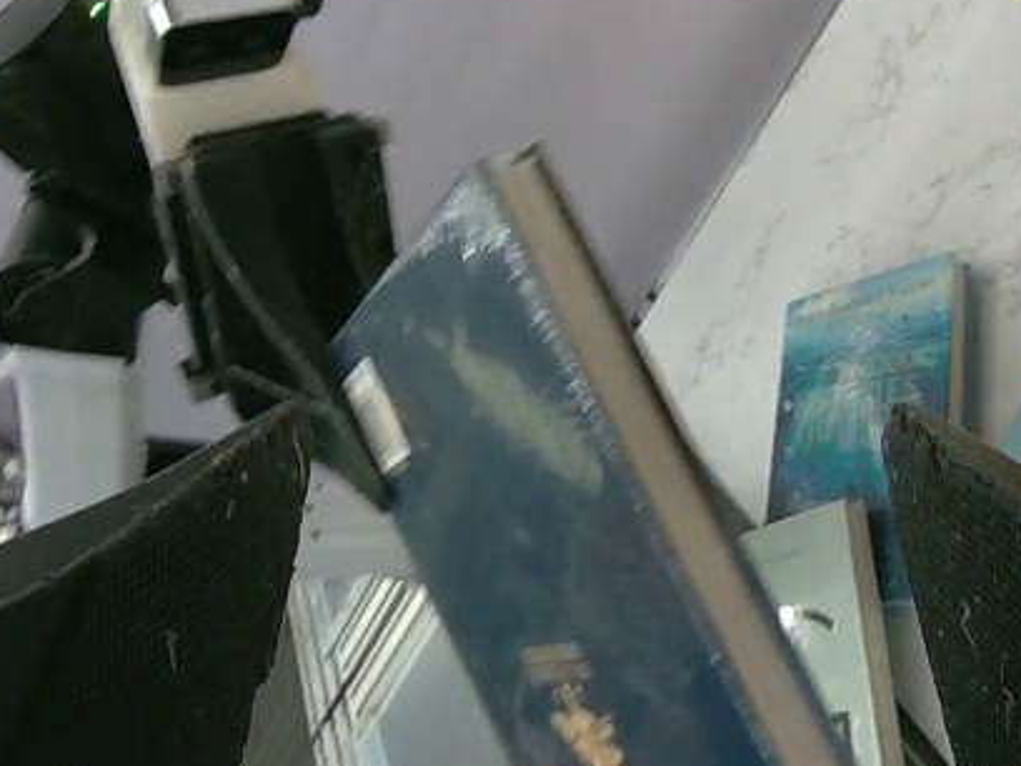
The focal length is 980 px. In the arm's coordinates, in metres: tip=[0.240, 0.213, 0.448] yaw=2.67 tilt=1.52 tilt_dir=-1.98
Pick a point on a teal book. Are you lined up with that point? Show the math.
Teal book: pixel (664, 727)
Going straight down, the gripper lands: right of the picture
Offset right in the picture ≈ -0.066 m
Offset up in the picture ≈ -0.024 m
Picture right, in the arm's axes = (cos(yaw), sin(yaw)) = (cos(2.67), sin(2.67)) = (-0.891, 0.454)
Picture up, in the arm's axes = (-sin(yaw), cos(yaw)) = (-0.454, -0.891)
Move = offset right × picture right + offset up × picture up = -0.066 × (-0.891, 0.454) + (-0.024) × (-0.454, -0.891) = (0.070, -0.009) m
New position = tip + move = (0.240, 0.213) + (0.070, -0.009) = (0.310, 0.204) m
Distance to move = √(0.070² + (-0.009)²) = 0.071 m
Lined up (within 0.02 m)? 0.071 ≥ 0.02, so no
